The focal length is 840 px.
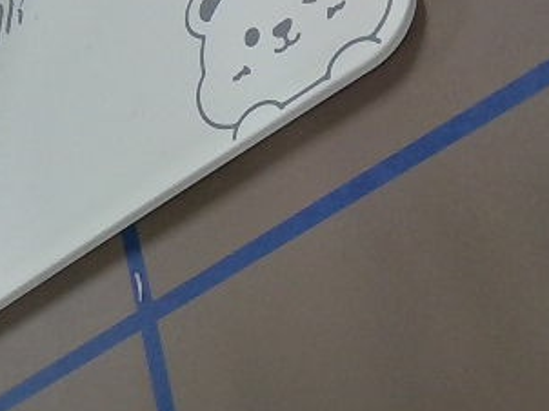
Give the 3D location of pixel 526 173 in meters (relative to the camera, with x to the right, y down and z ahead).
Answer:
(0.095, -0.012, 0.310)

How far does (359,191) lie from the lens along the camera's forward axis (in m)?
0.353

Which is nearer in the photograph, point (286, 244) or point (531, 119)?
point (531, 119)

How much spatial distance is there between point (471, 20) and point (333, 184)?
0.090m

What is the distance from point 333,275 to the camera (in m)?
0.351

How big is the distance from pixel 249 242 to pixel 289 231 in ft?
0.072

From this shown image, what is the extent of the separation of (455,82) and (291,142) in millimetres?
82

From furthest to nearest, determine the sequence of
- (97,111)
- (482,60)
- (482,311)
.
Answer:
1. (97,111)
2. (482,60)
3. (482,311)

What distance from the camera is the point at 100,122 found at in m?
0.463

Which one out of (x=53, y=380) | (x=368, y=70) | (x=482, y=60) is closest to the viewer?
(x=482, y=60)

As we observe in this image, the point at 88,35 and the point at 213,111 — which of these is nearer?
the point at 213,111

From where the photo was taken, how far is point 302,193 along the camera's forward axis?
371mm

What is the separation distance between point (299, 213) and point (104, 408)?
0.444ft

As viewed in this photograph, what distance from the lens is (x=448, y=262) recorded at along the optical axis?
321 mm

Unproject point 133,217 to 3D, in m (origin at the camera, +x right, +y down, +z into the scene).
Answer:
(-0.068, 0.006, 0.416)

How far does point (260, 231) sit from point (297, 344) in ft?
0.181

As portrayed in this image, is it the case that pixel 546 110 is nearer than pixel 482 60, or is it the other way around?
pixel 546 110

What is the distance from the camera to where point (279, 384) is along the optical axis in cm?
35.3

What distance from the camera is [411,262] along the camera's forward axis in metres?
0.331

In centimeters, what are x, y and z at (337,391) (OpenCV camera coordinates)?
(2.5, 7.4, 33.7)

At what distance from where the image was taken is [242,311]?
0.374 meters

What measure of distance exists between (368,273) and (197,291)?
0.091 m

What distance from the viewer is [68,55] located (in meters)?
0.496
